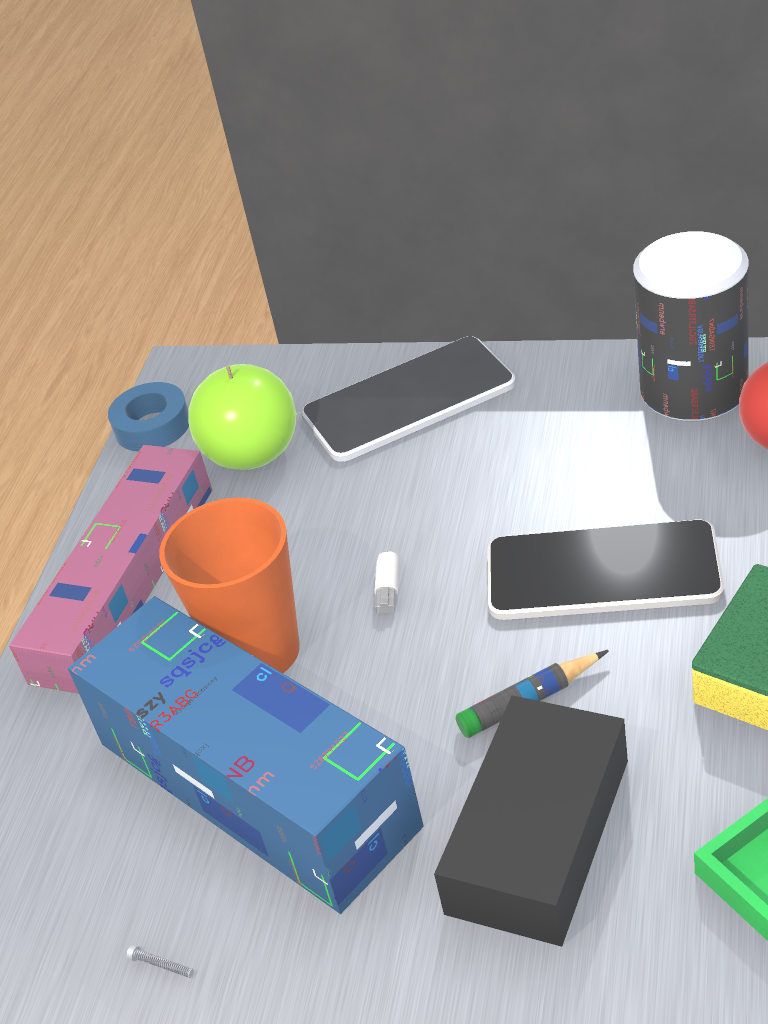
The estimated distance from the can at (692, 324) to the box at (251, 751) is 16.1 in.
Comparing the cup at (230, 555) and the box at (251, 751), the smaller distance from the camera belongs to the box.
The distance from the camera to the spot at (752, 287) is 54.9 in.
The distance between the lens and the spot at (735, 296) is 38.2 in.
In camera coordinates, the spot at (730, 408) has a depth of 40.4 in.
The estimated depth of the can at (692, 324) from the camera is 38.3 in.
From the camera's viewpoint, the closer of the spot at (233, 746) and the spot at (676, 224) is the spot at (233, 746).
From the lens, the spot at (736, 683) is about 32.3 in away.
